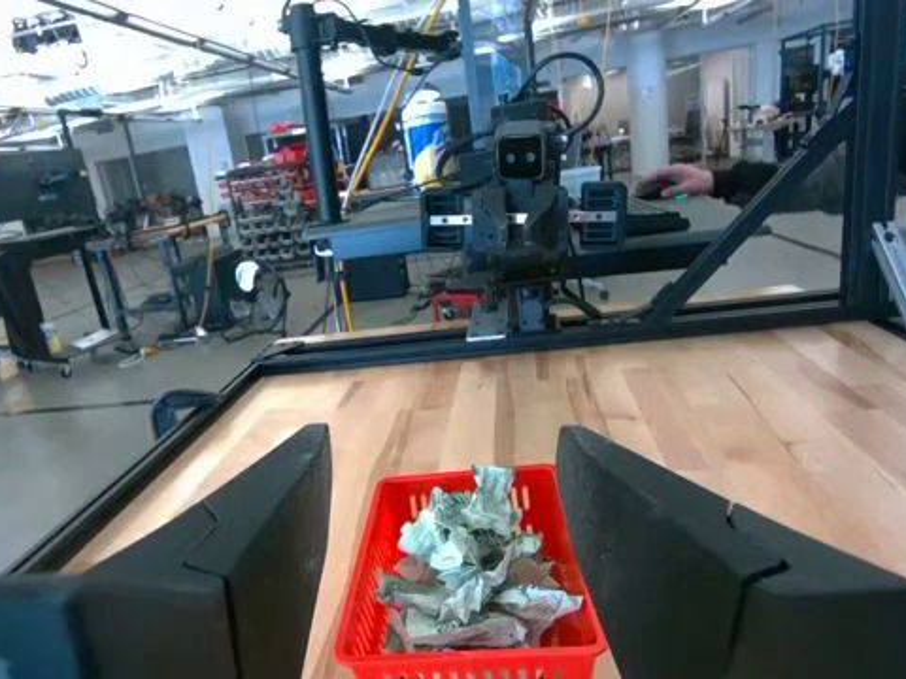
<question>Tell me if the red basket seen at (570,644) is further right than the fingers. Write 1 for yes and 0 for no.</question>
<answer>1</answer>
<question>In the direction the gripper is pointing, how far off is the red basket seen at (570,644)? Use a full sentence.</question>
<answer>Only counting the approach direction, the red basket seen at (570,644) is forward of the fingertip plane by 11.3 centimeters.</answer>
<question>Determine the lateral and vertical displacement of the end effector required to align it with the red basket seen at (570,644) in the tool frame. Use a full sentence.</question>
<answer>Aligning the claw with the red basket seen at (570,644) in the gripper's frame takes 7.0 centimeters right and 16.2 centimeters down.</answer>
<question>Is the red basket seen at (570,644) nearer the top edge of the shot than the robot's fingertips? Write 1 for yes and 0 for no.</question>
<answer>0.</answer>
